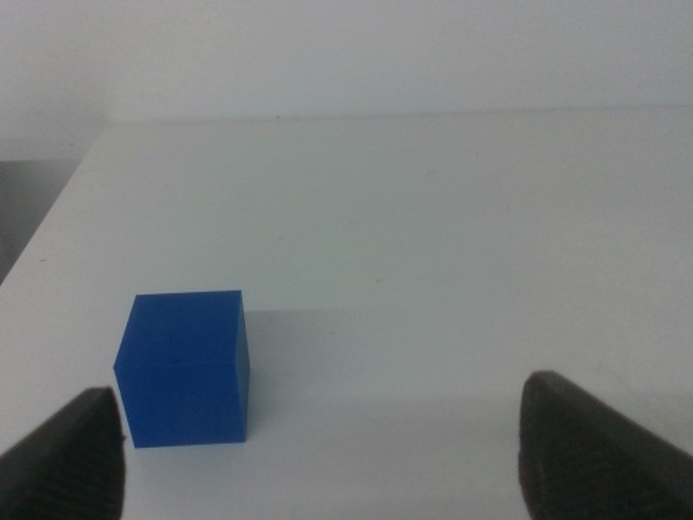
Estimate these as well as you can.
fingertip plane to the blue cube: 134 mm
lateral correction for the blue cube: 53 mm to the left
